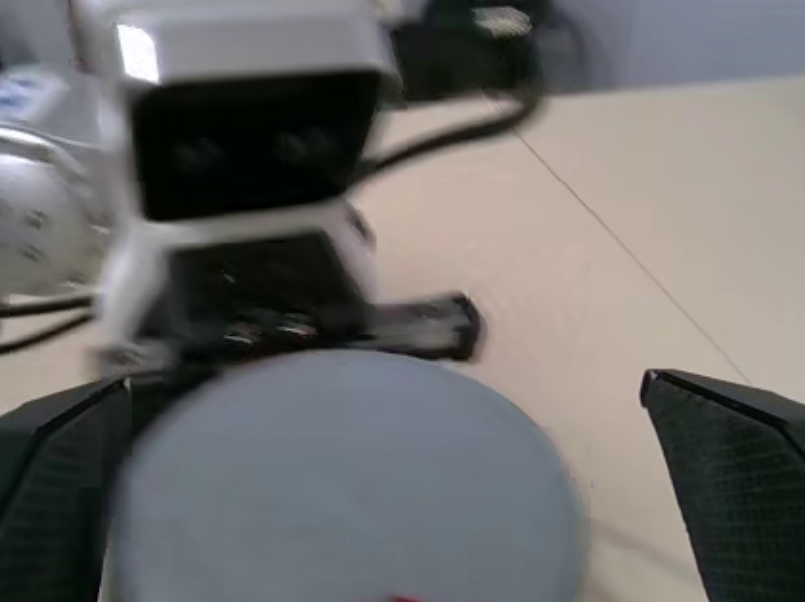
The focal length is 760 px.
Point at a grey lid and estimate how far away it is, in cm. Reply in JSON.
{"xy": [318, 482], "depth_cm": 7.2}
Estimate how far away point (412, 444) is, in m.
0.07
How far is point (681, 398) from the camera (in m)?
0.09
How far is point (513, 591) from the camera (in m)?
0.06
